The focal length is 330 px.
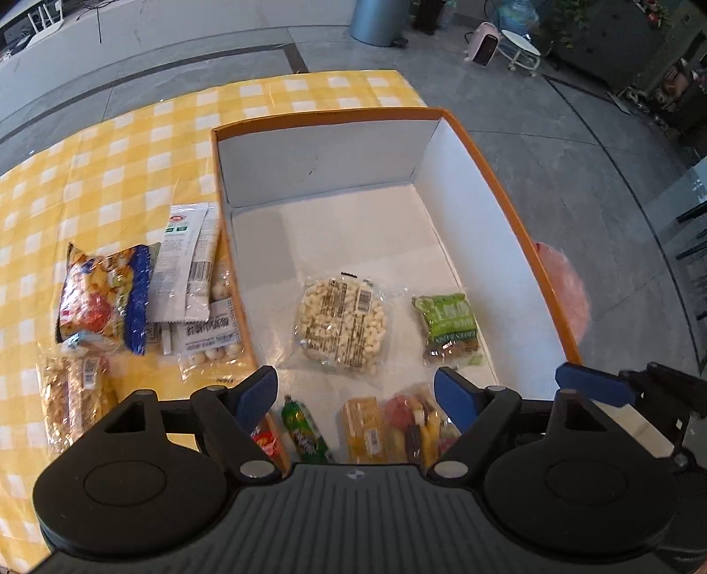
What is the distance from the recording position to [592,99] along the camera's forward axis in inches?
63.47

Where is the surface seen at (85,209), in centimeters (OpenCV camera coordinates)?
(-30.9, -9.8, 27.4)

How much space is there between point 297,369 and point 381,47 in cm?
147.8

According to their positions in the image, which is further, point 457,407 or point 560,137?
point 560,137

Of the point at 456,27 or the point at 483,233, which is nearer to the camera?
the point at 483,233

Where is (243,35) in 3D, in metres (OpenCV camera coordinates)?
(-0.486, -1.132, 1.047)

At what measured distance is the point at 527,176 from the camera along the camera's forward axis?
1.017 metres

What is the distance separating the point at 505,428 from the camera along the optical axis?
0.073 metres

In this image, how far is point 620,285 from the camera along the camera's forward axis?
960 millimetres

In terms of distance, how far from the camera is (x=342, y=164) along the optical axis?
29.5 centimetres

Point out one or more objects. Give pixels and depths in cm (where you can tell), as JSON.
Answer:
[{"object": "large orange-rimmed box", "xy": [504, 190]}, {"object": "green raisin packet", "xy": [446, 322], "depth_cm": 27.8}]

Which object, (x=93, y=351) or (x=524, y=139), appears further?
(x=524, y=139)

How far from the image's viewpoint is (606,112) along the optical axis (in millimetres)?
1593

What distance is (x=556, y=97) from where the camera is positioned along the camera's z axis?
54.94 inches

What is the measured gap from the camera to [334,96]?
15.61 inches

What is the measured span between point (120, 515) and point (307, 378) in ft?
0.751

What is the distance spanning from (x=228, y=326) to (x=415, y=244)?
19.7cm

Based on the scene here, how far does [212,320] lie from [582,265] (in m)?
1.130
